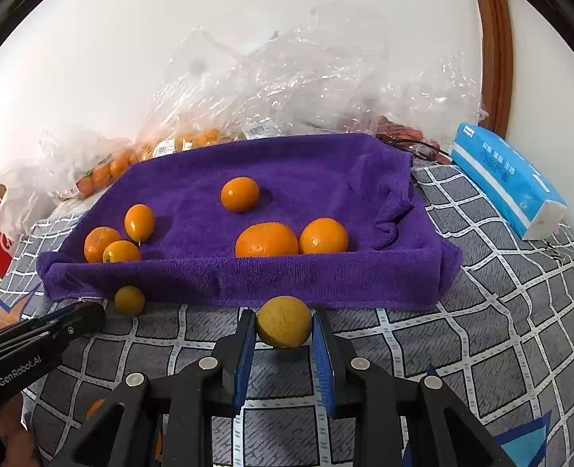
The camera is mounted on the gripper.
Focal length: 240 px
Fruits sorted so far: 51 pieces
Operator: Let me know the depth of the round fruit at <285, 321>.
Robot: 0.103m
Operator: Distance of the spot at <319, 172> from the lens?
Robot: 0.272m
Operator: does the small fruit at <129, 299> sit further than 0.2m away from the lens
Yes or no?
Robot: no
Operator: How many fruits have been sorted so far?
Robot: 51 pieces
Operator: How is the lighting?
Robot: The scene is brightly and fairly evenly lit.
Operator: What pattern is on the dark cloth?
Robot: It has a grid of light, rope-like lines on a dark background.
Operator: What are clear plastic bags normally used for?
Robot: Holding and carrying items
